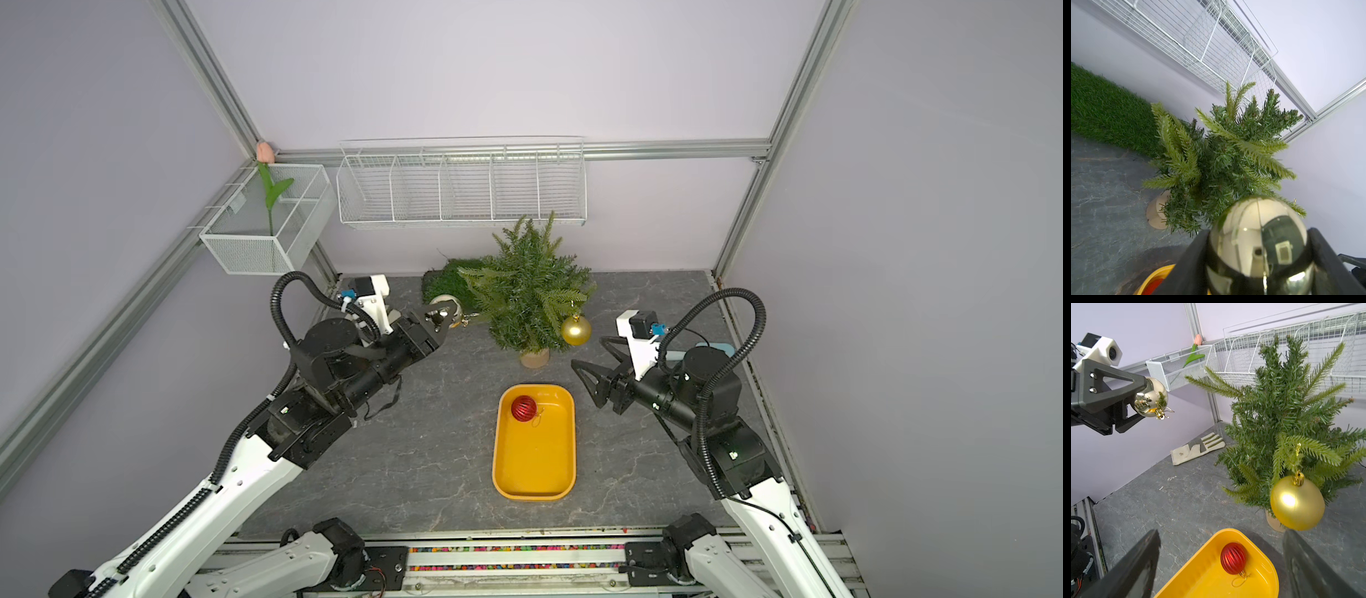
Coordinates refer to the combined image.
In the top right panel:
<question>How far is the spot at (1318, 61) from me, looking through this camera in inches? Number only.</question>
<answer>20.8</answer>
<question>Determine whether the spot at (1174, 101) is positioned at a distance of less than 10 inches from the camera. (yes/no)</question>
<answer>no</answer>
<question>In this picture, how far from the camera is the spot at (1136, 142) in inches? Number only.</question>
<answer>19.4</answer>
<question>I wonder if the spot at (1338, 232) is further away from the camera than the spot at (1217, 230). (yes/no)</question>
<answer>yes</answer>
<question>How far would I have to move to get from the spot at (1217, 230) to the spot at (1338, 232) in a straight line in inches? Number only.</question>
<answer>29.1</answer>
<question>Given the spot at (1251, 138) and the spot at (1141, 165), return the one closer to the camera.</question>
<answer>spot at (1251, 138)</answer>
